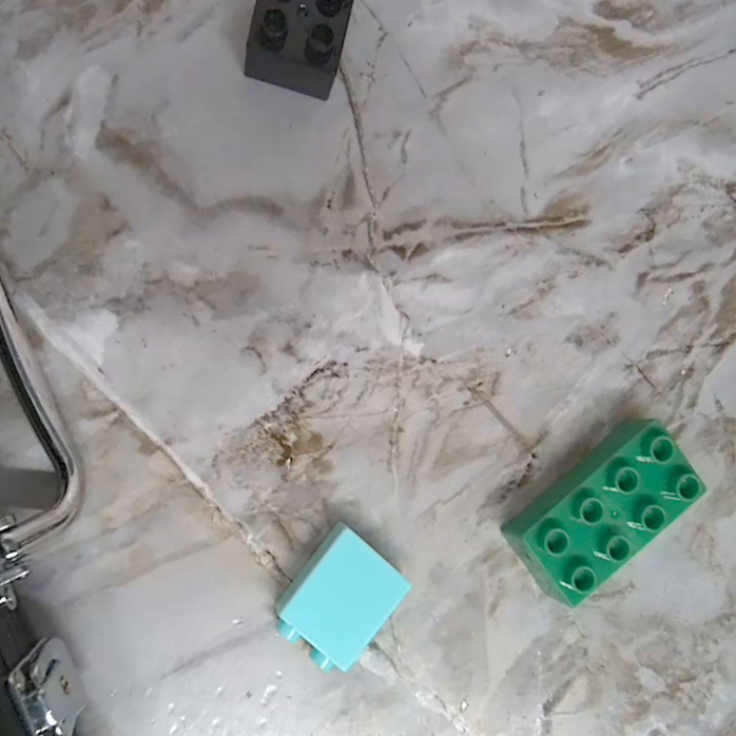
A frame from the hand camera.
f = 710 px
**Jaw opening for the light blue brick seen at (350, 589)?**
About 3.4 cm.

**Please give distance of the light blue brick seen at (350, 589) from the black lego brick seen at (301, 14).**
About 18.4 cm.

